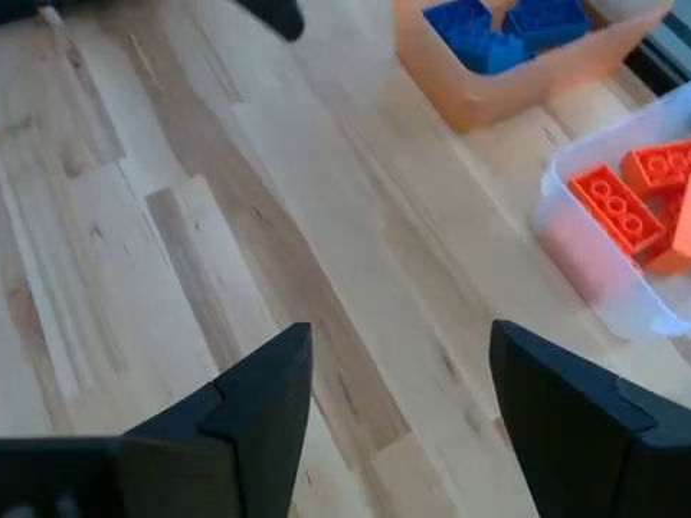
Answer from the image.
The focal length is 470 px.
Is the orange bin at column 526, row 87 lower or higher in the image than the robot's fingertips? higher
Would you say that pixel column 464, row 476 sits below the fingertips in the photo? yes
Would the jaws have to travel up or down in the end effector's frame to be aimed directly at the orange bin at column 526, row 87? up
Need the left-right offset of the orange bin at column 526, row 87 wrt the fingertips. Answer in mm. right by 107 millimetres
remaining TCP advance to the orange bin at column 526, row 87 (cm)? 26.7 centimetres
